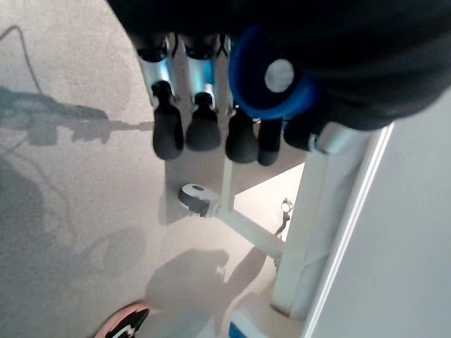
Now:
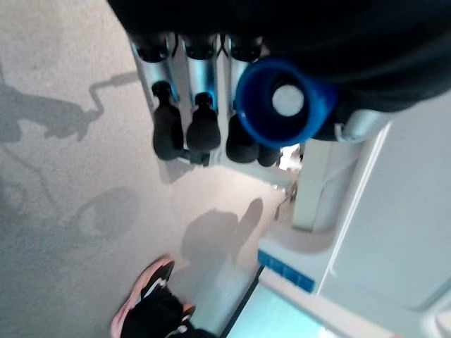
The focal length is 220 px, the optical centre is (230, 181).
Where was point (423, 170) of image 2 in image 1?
[387, 283]
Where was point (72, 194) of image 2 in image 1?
[73, 219]
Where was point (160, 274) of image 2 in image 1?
[130, 321]
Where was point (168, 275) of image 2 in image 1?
[139, 324]
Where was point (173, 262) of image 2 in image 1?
[147, 310]
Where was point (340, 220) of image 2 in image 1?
[310, 312]
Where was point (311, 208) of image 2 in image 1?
[289, 289]
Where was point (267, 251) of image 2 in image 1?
[238, 326]
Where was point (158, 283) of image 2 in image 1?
[126, 330]
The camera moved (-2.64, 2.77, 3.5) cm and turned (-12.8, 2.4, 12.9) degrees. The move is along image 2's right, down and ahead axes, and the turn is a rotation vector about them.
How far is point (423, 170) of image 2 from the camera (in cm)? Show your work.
Match in image 1: (387, 283)
Lens distortion: small
Corrected for the turn = (387, 283) rotated by (12.8, -2.4, -12.9) degrees = (377, 194)
Shift in x = 377 - 423 = -46 px
Pixels from centre = 377 - 230 = 147 px
Depth = (focal length · move right - pixels from centre · move ahead) / shift = (220 · (-2.64) - 147 · 3.5) / (-46) = (-580.8 - 514.5) / (-46) = -1095.3 / (-46) = 23.8 cm
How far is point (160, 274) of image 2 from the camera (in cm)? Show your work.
Match in image 1: (130, 321)
Lens distortion: small
Corrected for the turn = (130, 321) rotated by (12.8, -2.4, -12.9) degrees = (156, 279)
Shift in y = 279 - 274 = 5 px, too small to triangulate
Estimated depth ≈ 81.0 cm
